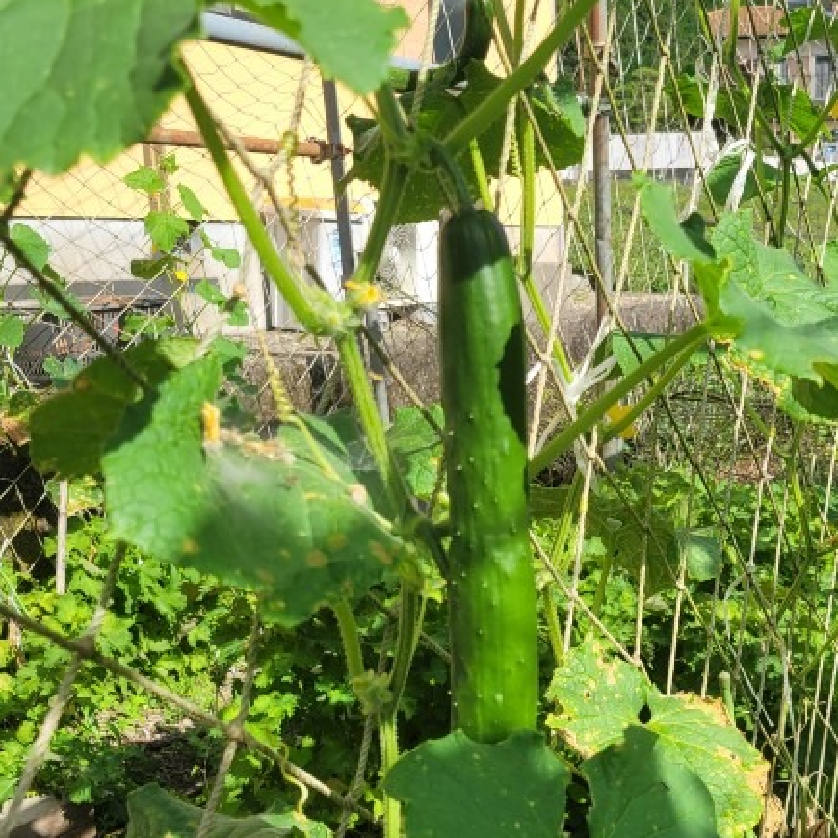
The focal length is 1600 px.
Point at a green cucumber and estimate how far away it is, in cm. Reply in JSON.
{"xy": [486, 480], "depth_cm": 73.3}
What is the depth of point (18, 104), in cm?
53.1
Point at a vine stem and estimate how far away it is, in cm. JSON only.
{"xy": [580, 8], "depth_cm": 72.8}
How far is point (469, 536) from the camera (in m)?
0.741
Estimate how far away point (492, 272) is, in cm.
71.6
